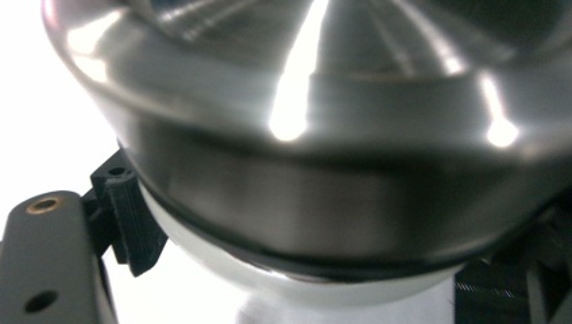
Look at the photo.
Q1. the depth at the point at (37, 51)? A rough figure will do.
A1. Approximately 257 mm.

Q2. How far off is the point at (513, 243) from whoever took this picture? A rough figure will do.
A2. Approximately 75 mm.

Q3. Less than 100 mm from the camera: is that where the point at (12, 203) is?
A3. No.

